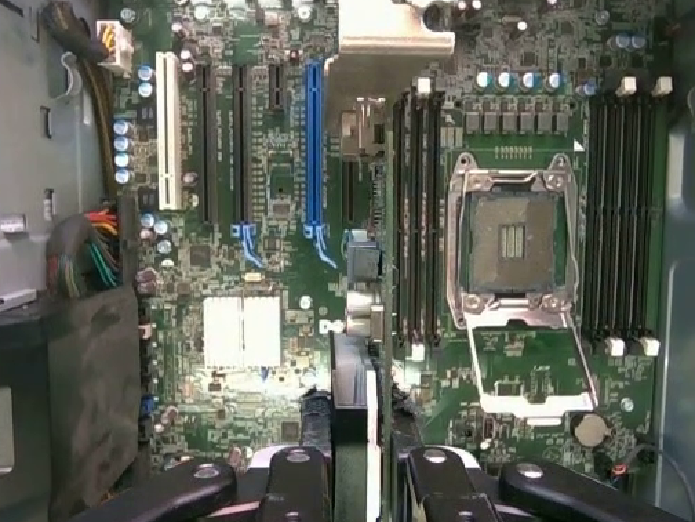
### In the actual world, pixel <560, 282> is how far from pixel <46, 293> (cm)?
27.6 centimeters

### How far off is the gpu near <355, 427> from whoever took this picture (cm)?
13.3 centimeters

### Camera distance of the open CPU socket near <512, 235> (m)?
0.320 meters

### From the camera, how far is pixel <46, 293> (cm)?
24.4 centimeters

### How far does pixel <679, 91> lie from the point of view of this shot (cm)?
31.0 centimeters

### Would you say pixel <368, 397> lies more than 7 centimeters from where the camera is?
Yes

